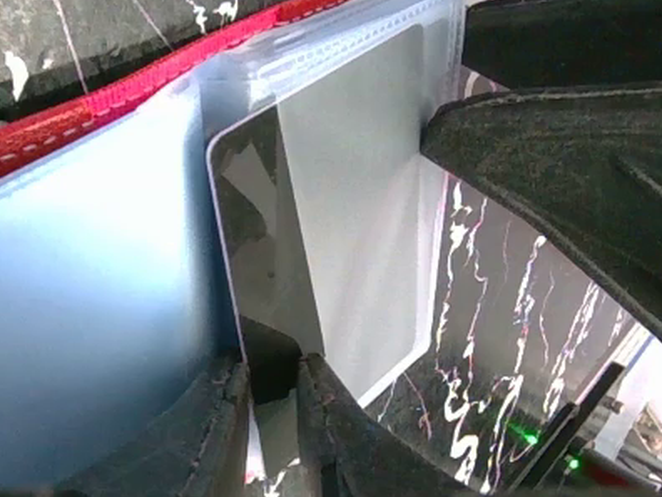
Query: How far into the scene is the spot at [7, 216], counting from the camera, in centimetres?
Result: 8.7 centimeters
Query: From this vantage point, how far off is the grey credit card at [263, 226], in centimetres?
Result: 12.1 centimeters
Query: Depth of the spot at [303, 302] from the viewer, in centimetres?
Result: 13.8 centimeters
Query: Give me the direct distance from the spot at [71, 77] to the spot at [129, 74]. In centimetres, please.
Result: 1.0 centimeters
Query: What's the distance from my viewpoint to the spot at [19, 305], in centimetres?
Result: 9.2 centimeters
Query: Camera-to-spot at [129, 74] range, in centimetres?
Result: 10.7 centimeters
